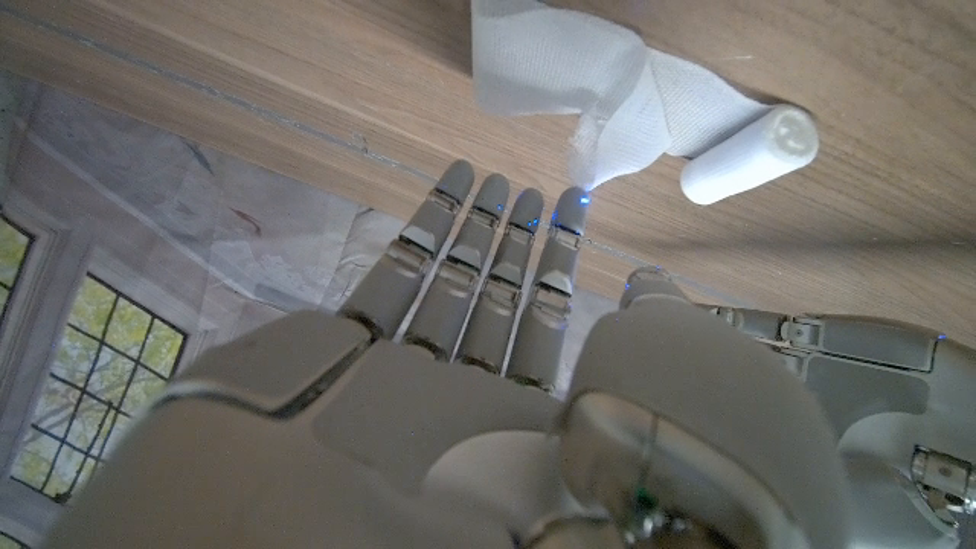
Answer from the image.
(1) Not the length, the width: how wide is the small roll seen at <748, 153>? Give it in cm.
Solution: around 2.3 cm
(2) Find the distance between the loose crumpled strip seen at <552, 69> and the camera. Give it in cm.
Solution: around 15.7 cm
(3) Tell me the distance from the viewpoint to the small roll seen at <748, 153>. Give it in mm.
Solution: around 147 mm
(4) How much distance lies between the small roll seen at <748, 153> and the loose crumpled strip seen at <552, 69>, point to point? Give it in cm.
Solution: around 9.2 cm
